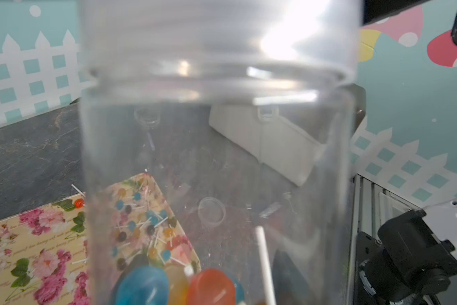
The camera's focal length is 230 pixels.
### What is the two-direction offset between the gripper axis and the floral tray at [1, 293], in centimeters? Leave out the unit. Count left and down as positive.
[21.8, 15.8]

